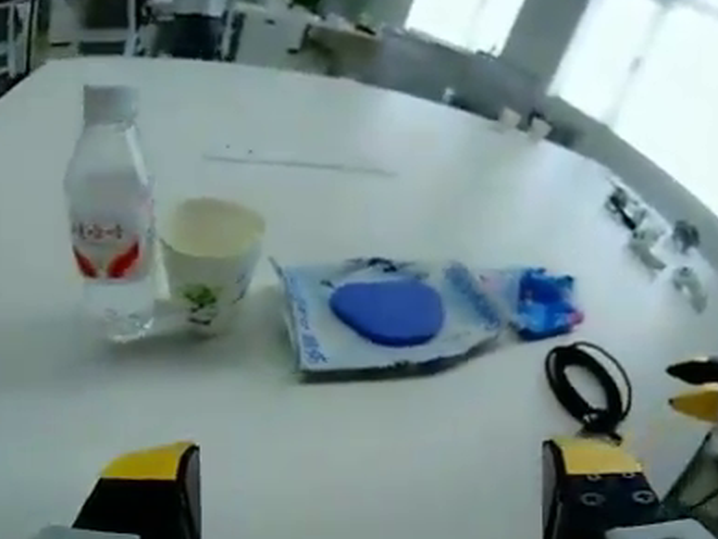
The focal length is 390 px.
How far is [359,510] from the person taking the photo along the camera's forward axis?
0.208 metres

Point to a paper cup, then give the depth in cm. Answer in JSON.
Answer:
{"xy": [206, 260], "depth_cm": 22.1}

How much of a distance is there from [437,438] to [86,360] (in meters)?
0.259

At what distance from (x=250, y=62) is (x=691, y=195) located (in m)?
3.249

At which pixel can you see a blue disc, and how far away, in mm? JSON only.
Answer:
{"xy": [385, 315], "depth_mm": 334}

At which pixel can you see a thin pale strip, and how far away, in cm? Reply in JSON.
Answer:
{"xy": [293, 162], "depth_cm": 53.6}

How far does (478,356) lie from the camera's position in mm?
348

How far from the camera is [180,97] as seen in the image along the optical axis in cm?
62.9

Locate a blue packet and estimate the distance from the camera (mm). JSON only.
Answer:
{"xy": [537, 300], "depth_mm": 432}

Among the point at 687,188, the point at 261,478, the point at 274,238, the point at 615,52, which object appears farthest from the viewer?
the point at 615,52

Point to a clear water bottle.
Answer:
[110, 223]

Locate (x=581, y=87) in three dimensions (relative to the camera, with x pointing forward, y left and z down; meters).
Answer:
(2.271, -1.594, -1.309)

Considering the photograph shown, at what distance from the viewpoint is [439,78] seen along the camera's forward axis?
2.236m

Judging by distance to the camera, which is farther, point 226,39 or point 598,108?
point 226,39

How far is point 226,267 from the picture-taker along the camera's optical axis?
0.233 meters

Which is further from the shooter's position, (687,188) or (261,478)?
(687,188)

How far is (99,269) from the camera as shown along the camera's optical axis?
194mm

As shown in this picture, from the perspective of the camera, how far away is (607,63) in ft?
6.715

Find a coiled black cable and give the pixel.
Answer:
(591, 380)

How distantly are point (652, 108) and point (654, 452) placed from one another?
249.2 centimetres

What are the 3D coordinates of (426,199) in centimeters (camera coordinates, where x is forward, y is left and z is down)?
(57.6, -10.1, -10.5)

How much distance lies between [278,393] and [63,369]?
0.513ft

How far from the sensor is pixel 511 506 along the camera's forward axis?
23.3 centimetres
